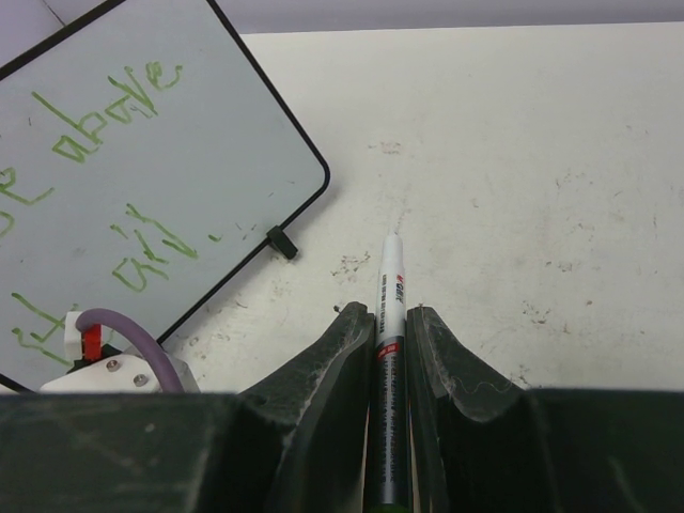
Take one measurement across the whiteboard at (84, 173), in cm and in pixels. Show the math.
True size: about 21.5 cm
Edges: (13, 60), (178, 323)
Apparent size = sqrt((178 - 13)^2 + (323 - 60)^2) = 310 px
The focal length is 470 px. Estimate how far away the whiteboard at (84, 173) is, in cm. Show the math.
Distance = focal length * true size / apparent size = 470 * 21.5 / 310 = 32.6 cm
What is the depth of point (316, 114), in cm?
53.3
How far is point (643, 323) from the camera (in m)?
0.347
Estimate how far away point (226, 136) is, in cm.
37.7
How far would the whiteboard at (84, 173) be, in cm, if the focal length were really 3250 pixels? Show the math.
Distance = focal length * true size / apparent size = 3250 * 21.5 / 310 = 225.4 cm
